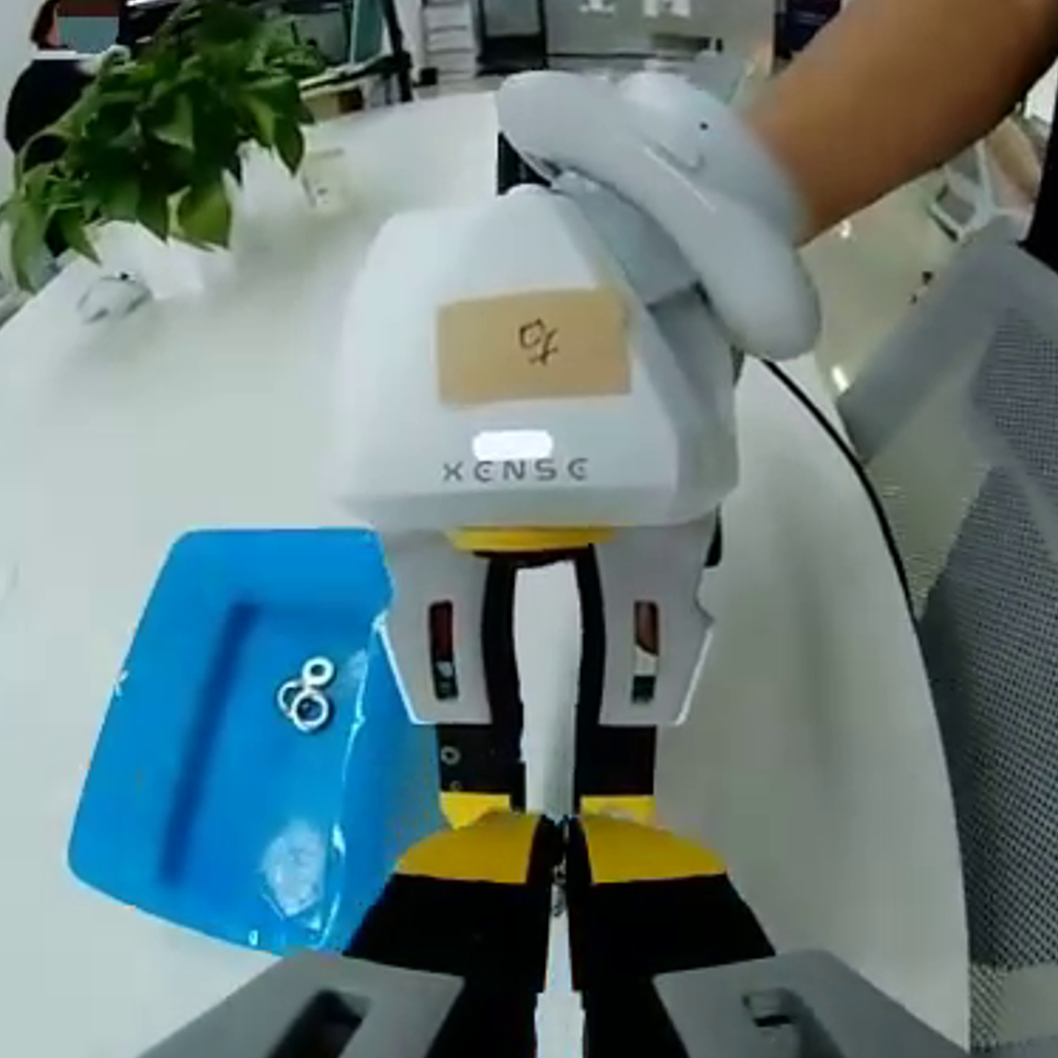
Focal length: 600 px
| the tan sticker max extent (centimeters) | 2.5 |
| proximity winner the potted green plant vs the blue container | blue container |
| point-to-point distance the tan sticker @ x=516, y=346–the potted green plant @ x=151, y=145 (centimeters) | 57.2 |
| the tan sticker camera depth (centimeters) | 7.7 |
